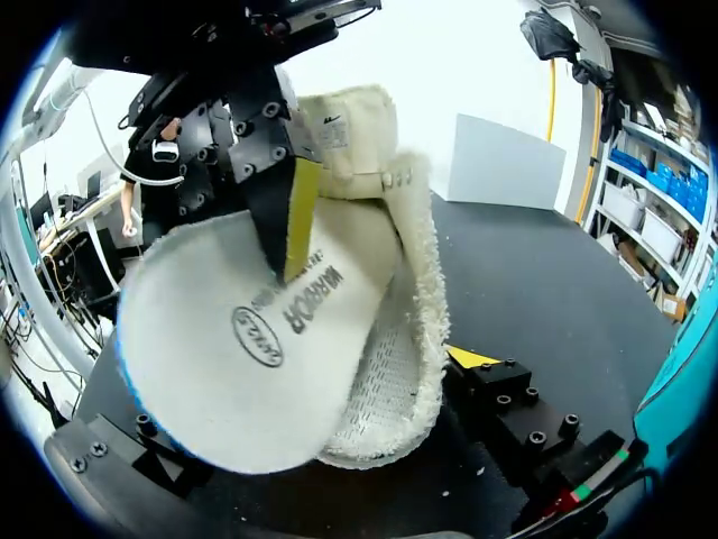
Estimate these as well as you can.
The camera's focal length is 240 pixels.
Which is farther away in this picture, the surface at (443, 88) or the surface at (484, 288)?
The surface at (443, 88)
Tell me the distance from the viewpoint to the surface at (458, 101).
114.4 cm
Order the surface at (479, 134) and the surface at (286, 175) by distance to the camera: which is closest?
The surface at (286, 175)
